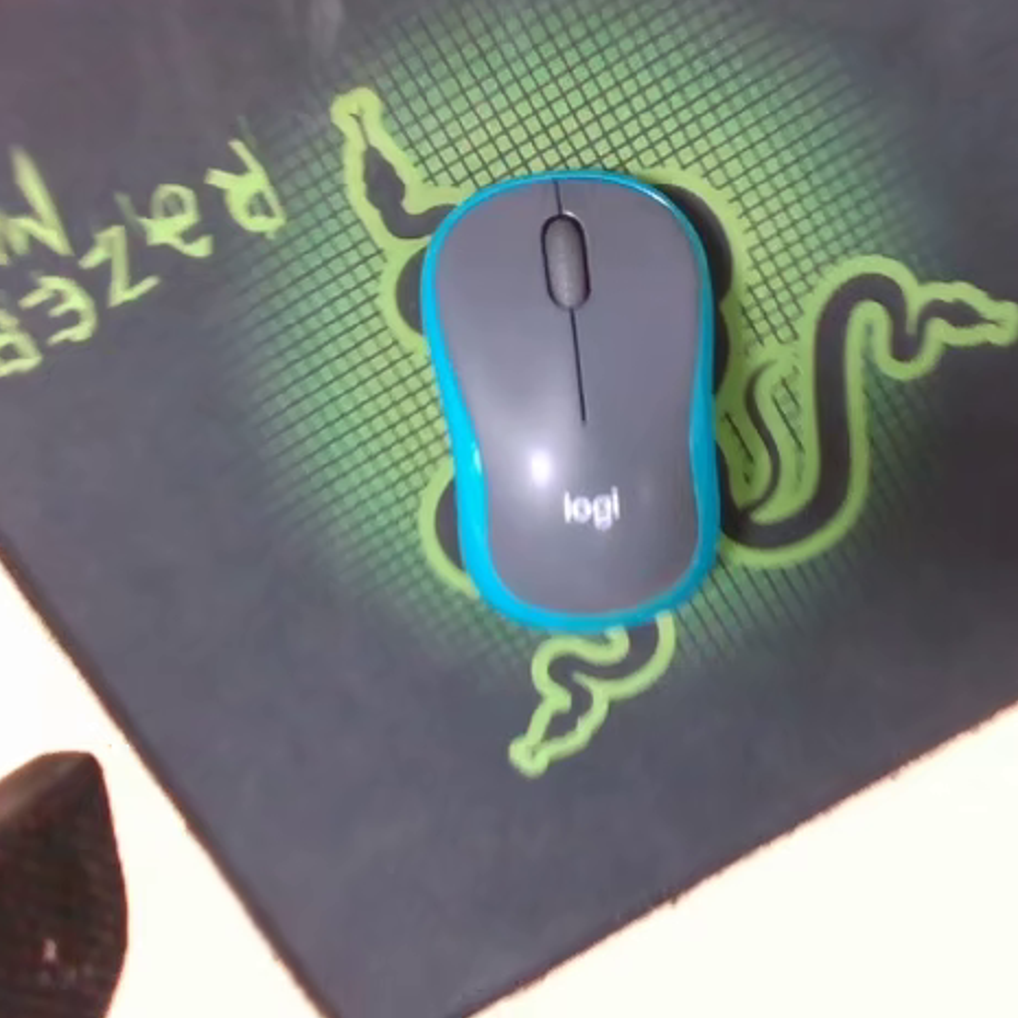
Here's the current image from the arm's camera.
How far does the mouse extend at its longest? 0.096 meters
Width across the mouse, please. 0.055 meters
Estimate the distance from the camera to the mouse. 0.264 meters
